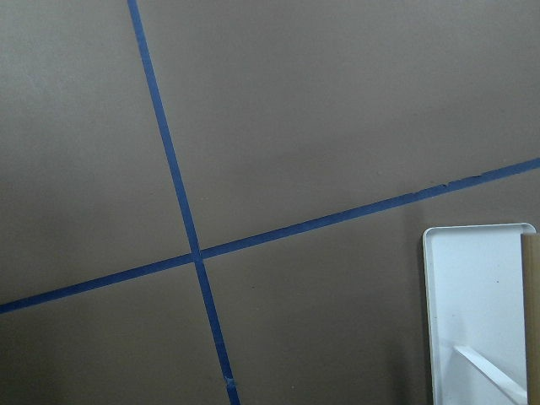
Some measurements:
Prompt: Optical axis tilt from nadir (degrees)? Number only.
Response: 6

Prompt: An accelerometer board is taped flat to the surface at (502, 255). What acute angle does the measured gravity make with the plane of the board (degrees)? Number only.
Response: 90

